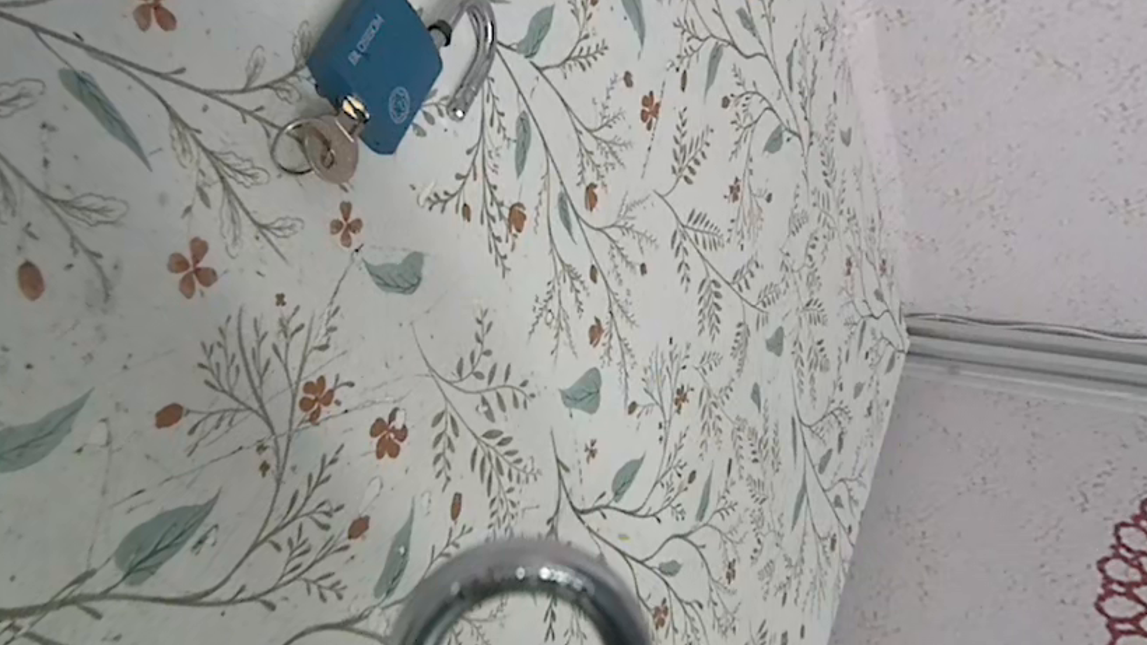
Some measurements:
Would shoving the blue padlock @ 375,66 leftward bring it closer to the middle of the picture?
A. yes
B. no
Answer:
B
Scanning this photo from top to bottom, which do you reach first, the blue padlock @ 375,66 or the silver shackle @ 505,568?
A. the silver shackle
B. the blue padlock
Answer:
B
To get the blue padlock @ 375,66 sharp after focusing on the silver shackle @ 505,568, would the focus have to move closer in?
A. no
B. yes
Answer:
A
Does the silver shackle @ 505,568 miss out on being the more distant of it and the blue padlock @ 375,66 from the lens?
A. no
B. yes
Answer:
B
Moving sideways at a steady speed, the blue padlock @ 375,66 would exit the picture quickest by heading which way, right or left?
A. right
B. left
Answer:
B
